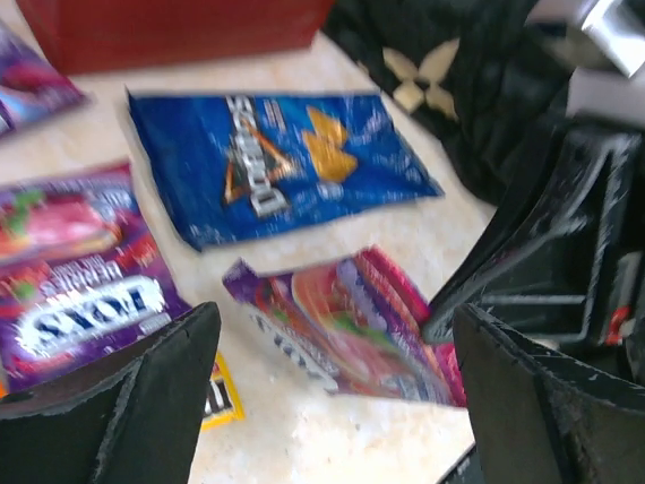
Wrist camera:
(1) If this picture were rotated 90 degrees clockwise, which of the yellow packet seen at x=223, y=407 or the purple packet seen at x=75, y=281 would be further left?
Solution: the yellow packet
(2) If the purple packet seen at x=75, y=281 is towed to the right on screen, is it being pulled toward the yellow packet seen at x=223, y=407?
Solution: yes
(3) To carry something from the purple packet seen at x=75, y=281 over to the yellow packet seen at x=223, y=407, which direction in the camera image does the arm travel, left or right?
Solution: right
